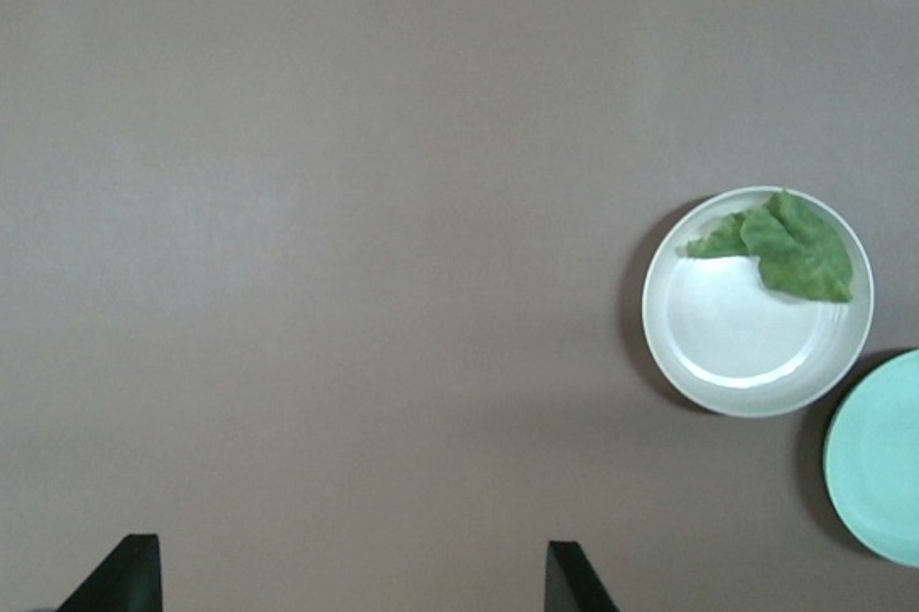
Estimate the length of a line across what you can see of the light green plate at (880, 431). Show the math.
True size ~ 16.5 cm
Opposite edges: (877, 369), (877, 551)
Size in pixels = 551 - 369 = 182 px
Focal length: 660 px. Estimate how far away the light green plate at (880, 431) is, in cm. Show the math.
Distance from the camera = focal length * true size / size in pixels = 660 * 16.5 / 182 = 59.8 cm
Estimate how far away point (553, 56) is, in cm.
56.6
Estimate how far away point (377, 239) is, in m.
0.582
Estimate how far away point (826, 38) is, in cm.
56.1
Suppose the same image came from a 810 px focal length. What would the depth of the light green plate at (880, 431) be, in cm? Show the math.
Distance from the camera = focal length * true size / size in pixels = 810 * 16.5 / 182 = 73.4 cm
